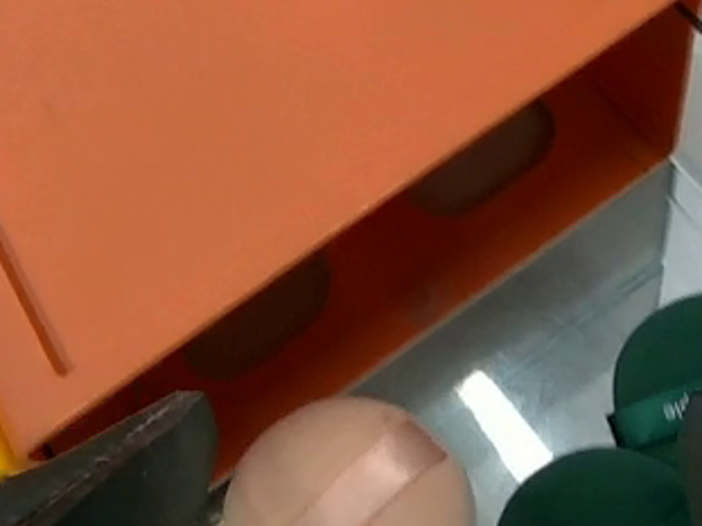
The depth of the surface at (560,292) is 12.3 inches.
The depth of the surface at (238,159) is 7.3 inches.
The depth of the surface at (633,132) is 9.4 inches.
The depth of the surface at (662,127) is 8.9 inches.
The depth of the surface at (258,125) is 7.3 inches.
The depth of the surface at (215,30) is 7.9 inches.
